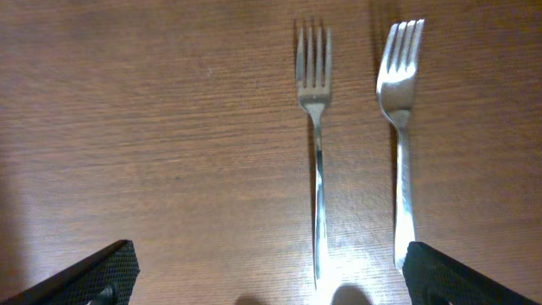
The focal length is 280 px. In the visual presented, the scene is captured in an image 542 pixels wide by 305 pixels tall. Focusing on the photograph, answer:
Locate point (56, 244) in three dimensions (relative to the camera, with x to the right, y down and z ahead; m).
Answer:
(-0.167, 0.071, 0.214)

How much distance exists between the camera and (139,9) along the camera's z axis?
18.5 cm

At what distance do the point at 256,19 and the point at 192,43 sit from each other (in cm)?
4.7

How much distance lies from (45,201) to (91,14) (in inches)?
5.56

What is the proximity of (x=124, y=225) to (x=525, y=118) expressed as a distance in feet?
1.03

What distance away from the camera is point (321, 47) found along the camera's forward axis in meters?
0.19

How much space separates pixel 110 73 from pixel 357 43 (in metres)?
0.17

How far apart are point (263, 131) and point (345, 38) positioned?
0.283 feet

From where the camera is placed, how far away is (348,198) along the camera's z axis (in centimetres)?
21.7

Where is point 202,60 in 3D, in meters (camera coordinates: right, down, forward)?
(-0.047, -0.063, 0.193)

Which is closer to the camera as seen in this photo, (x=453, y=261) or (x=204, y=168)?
(x=453, y=261)

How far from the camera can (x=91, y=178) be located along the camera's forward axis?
0.20 metres

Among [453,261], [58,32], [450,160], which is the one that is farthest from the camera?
[450,160]

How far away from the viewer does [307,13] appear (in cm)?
19.0

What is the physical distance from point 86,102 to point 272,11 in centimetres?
14.4

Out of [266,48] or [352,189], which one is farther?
[352,189]

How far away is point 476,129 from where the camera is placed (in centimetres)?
21.0

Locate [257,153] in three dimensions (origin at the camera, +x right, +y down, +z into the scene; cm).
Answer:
(-1.0, 0.1, 20.7)

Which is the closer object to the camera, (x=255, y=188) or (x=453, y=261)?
(x=453, y=261)

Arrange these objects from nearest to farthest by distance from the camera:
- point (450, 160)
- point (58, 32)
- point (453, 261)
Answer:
point (453, 261)
point (58, 32)
point (450, 160)

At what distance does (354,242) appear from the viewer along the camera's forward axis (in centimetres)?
22.4

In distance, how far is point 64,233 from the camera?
213 mm

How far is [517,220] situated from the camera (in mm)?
226
